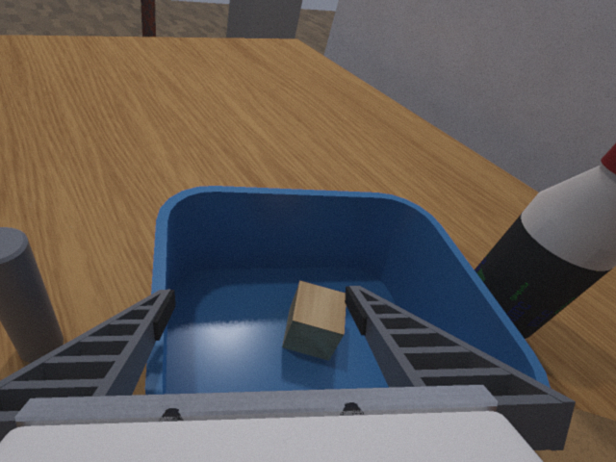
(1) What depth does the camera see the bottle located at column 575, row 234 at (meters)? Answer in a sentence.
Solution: Its depth is about 0.219 metres.
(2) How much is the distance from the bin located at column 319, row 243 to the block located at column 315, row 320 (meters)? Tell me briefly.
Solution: 0.071 metres
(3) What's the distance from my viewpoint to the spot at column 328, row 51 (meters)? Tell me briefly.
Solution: Estimated at 0.844 metres.
